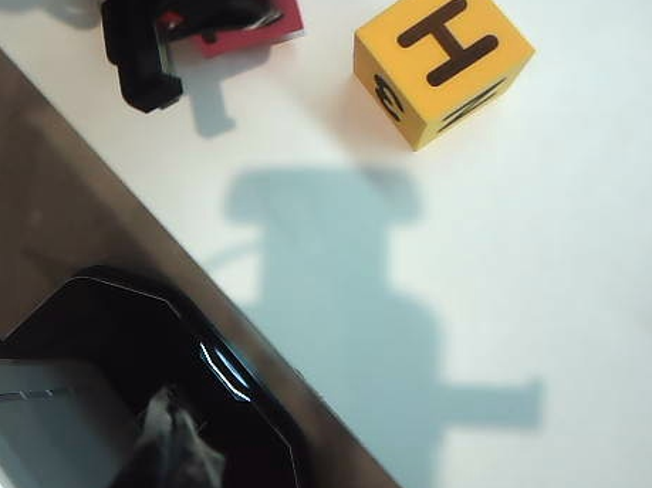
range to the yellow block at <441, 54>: 26 centimeters
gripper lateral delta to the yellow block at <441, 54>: right: 9 centimeters
